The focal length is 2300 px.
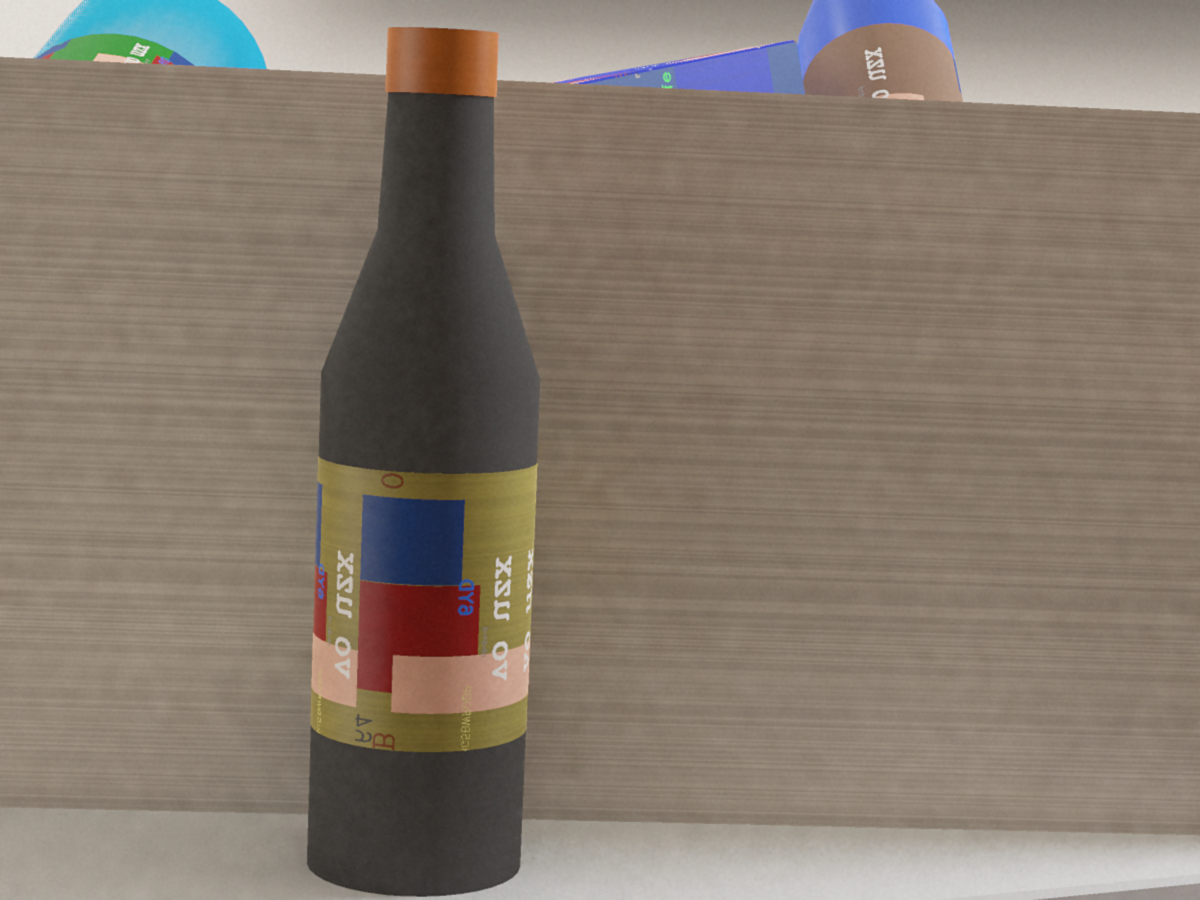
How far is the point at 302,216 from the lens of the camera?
668mm

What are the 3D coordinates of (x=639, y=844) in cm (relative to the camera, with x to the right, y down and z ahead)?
(1.2, 11.6, 67.6)

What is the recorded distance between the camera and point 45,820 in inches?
26.50

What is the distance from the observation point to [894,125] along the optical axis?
0.676 metres

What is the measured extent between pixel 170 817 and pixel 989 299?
0.287 meters

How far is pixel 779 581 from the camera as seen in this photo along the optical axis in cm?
69.1

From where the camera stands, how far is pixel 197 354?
0.671 meters

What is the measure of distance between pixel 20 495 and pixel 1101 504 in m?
0.321

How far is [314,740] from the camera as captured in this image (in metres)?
0.633

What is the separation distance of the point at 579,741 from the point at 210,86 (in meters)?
0.222

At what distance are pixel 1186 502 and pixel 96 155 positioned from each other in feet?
1.112

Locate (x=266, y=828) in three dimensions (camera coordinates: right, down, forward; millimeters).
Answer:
(-98, 111, 675)

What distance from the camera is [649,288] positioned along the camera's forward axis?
2.222 ft

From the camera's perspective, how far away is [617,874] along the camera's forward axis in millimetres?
646

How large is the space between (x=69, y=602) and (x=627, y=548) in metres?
0.165

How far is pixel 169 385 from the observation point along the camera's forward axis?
0.671m

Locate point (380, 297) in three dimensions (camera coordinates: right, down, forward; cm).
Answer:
(-5.8, -4.0, 61.1)

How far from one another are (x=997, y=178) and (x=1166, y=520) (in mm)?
116
